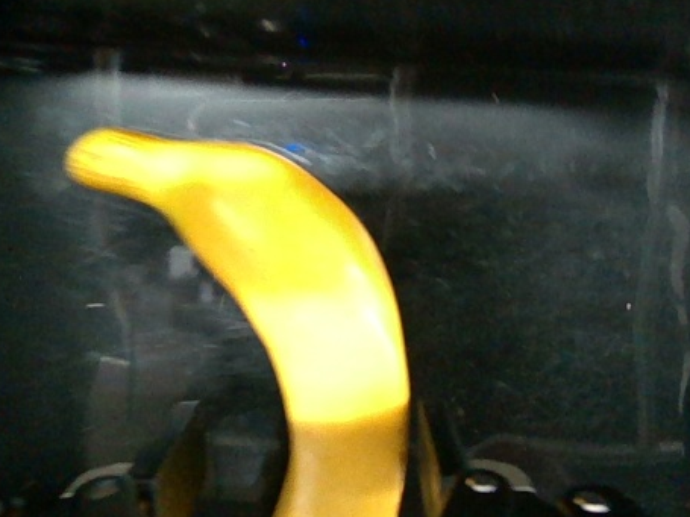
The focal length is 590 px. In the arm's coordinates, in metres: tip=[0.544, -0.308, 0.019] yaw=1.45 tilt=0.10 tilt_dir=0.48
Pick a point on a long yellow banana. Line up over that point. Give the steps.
Long yellow banana: at (281, 243)
Spot straight below the gripper: (312, 430)
Gap right in the picture ≈ -0.006 m
Gap up in the picture ≈ 0.056 m
Picture right, in the arm's axes = (cos(yaw), sin(yaw)) = (cos(1.45), sin(1.45)) = (0.121, 0.993)
Picture up, in the arm's axes = (-sin(yaw), cos(yaw)) = (-0.993, 0.121)
Move = gap right × picture right + gap up × picture up = -0.006 × (0.121, 0.993) + 0.056 × (-0.993, 0.121) = (-0.056, 0.001) m
New position = tip + move = (0.544, -0.308) + (-0.056, 0.001) = (0.488, -0.307) m
Length of the move = √((-0.056)² + 0.001²) = 0.056 m
Lined up before moving (within 0.02 m)? 0.056 ≥ 0.02, so no
